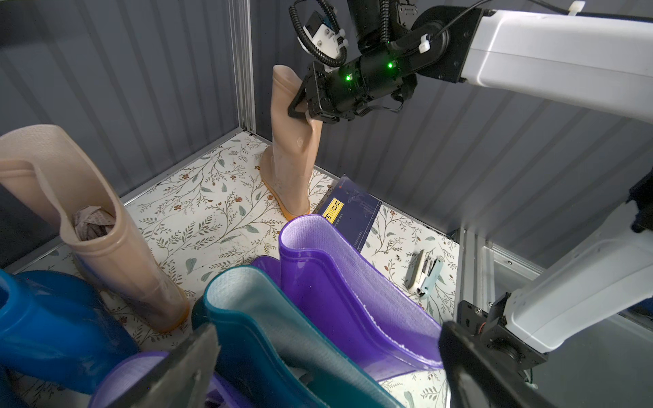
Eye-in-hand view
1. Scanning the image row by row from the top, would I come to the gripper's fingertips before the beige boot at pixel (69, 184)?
no
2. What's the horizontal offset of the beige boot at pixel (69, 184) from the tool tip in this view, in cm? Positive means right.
-23.8
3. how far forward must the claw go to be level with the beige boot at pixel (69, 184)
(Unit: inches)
5.3
